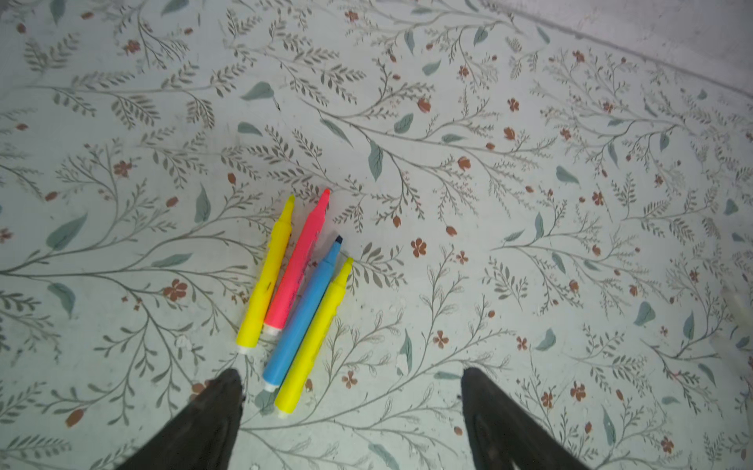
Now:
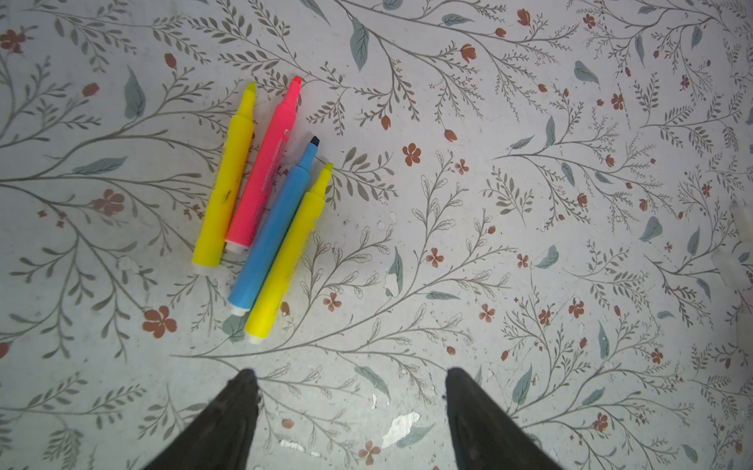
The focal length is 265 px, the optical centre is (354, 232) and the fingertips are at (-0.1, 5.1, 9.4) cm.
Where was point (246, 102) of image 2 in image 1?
[287, 209]
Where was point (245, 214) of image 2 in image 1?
[280, 300]
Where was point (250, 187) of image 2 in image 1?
[286, 277]
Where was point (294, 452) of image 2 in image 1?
out of view
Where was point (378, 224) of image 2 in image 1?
[390, 308]
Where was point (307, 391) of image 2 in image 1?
[325, 467]
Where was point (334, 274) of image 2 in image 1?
[351, 353]
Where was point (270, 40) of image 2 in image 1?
[307, 160]
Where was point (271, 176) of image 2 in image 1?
[303, 268]
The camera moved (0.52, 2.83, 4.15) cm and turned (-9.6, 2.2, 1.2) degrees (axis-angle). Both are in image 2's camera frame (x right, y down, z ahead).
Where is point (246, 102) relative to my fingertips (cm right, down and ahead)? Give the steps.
In image 1: (287, 209)
Lens distortion: small, but non-square pixels can throw off triangulation
Depth ~ 17.8 cm
Right of the camera ~ -7.2 cm
Down from the camera ~ -8.2 cm
From the fingertips = (right, down, depth) - fingertips = (-7.2, -8.2, 17.8) - (-0.1, 5.1, 9.4) = (-7.1, -13.3, 8.4) cm
Is that point where the fingertips would close? no
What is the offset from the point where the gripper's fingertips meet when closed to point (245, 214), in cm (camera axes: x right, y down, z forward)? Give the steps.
In image 1: (280, 300)
Lens distortion: small, but non-square pixels can throw off triangulation
Depth ~ 16.9 cm
Right of the camera ~ -7.0 cm
Down from the camera ~ -1.0 cm
From the fingertips = (right, down, depth) - fingertips = (-7.0, -1.0, 16.9) - (-0.1, 5.1, 9.4) = (-6.9, -6.1, 7.5) cm
Is that point where the fingertips would close? no
